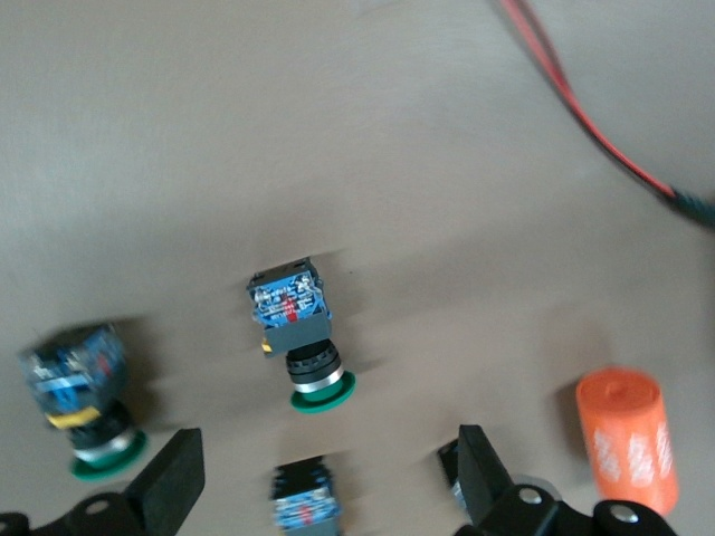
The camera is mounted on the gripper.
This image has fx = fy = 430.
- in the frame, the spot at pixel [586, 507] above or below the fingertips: below
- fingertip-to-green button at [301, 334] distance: 0.069 m
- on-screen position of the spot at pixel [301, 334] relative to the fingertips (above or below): above
